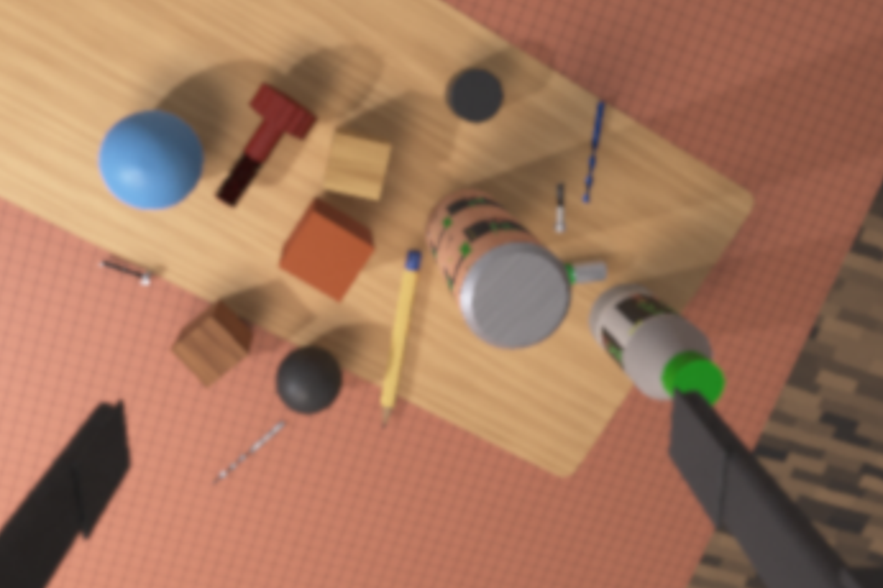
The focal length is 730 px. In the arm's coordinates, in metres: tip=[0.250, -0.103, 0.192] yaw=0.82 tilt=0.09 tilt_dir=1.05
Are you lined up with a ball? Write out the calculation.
Ball: pixel (152, 159)
Going straight down, the gripper lands at: (351, 174)
Error right in the image ≈ -0.105 m
Error up in the image ≈ 0.016 m
Image right, in the arm's axes = (cos(yaw), sin(yaw)) = (cos(0.82), sin(0.82)) = (0.682, 0.731)
Image up, in the arm's axes = (-sin(yaw), cos(yaw)) = (-0.731, 0.682)
Move = error right × image right + error up × image up = -0.105 × (0.682, 0.731) + 0.016 × (-0.731, 0.682) = (-0.083, -0.066) m
New position = tip + move = (0.250, -0.103) + (-0.083, -0.066) = (0.167, -0.169) m
Distance to move = √((-0.083)² + (-0.066)²) = 0.106 m
Lined up (within 0.02 m)? 0.106 ≥ 0.02, so no
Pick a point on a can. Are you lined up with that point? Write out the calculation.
Can: pixel (497, 272)
Going straight down, the gripper lands at: (351, 174)
Error right in the image ≈ 0.063 m
Error up in the image ≈ -0.030 m
Image right, in the arm's axes = (cos(yaw), sin(yaw)) = (cos(0.82), sin(0.82)) = (0.682, 0.731)
Image up, in the arm's axes = (-sin(yaw), cos(yaw)) = (-0.731, 0.682)
Move = error right × image right + error up × image up = 0.063 × (0.682, 0.731) + (-0.030) × (-0.731, 0.682) = (0.065, 0.026) m
New position = tip + move = (0.250, -0.103) + (0.065, 0.026) = (0.315, -0.077) m
Distance to move = √(0.065² + 0.026²) = 0.070 m
Lined up (within 0.02 m)? 0.070 ≥ 0.02, so no
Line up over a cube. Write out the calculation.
Cube: pixel (357, 164)
Going straight down, the gripper lands at: (351, 174)
Error right in the image ≈ 0.004 m
Error up in the image ≈ 0.005 m
Image right, in the arm's axes = (cos(yaw), sin(yaw)) = (cos(0.82), sin(0.82)) = (0.682, 0.731)
Image up, in the arm's axes = (-sin(yaw), cos(yaw)) = (-0.731, 0.682)
Move = error right × image right + error up × image up = 0.004 × (0.682, 0.731) + 0.005 × (-0.731, 0.682) = (-0.001, 0.006) m
New position = tip + move = (0.250, -0.103) + (-0.001, 0.006) = (0.249, -0.097) m
Distance to move = √((-0.001)² + 0.006²) = 0.006 m
Lined up before the move (within 0.02 m)? 0.006 < 0.02, so yes
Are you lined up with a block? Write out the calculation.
Block: pixel (326, 249)
Going straight down, the gripper lands at: (351, 174)
Error right in the image ≈ -0.016 m
Error up in the image ≈ -0.040 m
Image right, in the arm's axes = (cos(yaw), sin(yaw)) = (cos(0.82), sin(0.82)) = (0.682, 0.731)
Image up, in the arm's axes = (-sin(yaw), cos(yaw)) = (-0.731, 0.682)
Move = error right × image right + error up × image up = -0.016 × (0.682, 0.731) + (-0.040) × (-0.731, 0.682) = (0.018, -0.039) m
New position = tip + move = (0.250, -0.103) + (0.018, -0.039) = (0.268, -0.142) m
Distance to move = √(0.018² + (-0.039)²) = 0.043 m
Lined up (within 0.02 m)? 0.043 ≥ 0.02, so no
